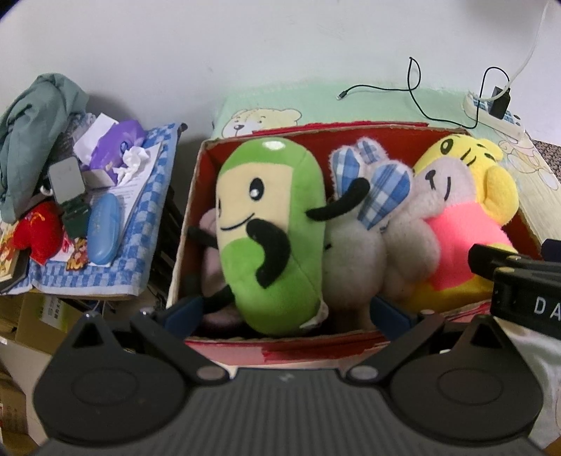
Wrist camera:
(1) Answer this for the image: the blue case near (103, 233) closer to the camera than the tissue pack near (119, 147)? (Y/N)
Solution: Y
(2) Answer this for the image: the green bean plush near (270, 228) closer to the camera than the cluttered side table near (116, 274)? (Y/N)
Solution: Y
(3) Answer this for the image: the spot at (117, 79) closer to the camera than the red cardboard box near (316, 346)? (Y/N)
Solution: N
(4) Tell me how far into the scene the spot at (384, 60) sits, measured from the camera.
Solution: Approx. 0.491 m
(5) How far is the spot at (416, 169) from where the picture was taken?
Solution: Approx. 0.240 m
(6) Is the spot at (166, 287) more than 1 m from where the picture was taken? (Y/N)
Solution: N
